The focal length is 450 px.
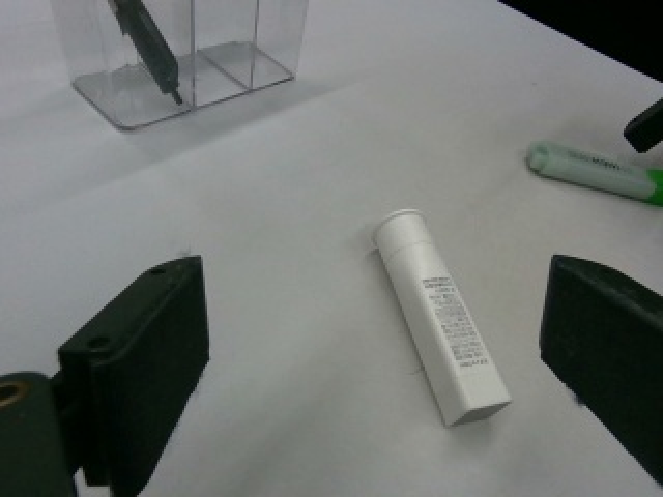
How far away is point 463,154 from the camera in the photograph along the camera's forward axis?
0.947 ft

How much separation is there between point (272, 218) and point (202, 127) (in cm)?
7.8

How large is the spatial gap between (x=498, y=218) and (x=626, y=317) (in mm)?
184

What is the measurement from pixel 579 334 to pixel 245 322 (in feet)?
0.400

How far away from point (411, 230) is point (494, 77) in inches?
9.98

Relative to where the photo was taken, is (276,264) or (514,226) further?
(514,226)

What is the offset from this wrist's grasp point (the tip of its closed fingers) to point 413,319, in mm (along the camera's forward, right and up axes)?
(66, 21, -21)

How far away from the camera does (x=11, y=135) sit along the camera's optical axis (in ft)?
0.714

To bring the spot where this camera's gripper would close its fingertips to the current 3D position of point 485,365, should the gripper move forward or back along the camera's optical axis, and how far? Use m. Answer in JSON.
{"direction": "forward", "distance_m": 0.046}

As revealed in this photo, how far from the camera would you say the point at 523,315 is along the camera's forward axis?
0.679 feet

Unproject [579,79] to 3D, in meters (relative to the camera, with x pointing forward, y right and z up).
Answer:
(0.415, 0.233, 0.159)

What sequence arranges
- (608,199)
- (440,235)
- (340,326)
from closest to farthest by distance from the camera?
(340,326), (440,235), (608,199)

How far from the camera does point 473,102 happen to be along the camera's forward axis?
1.117 ft

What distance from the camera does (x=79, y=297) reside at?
0.554ft

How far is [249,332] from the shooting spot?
17.4 centimetres

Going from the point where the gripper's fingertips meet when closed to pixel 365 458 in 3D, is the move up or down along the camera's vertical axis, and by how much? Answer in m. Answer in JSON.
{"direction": "down", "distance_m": 0.063}

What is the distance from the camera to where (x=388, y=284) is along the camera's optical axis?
203 millimetres

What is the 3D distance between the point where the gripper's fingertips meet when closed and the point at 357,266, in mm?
94

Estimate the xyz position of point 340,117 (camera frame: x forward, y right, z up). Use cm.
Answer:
(28.8, 0.6, 8.4)

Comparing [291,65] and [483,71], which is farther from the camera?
[483,71]

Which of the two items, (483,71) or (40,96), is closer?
(40,96)

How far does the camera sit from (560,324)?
91 mm

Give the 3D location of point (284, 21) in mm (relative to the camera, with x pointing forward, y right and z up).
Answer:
(270, -28, 136)

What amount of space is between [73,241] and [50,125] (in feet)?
0.271

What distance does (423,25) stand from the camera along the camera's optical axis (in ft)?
1.394

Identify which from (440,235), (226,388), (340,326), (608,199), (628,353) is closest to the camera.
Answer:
(628,353)
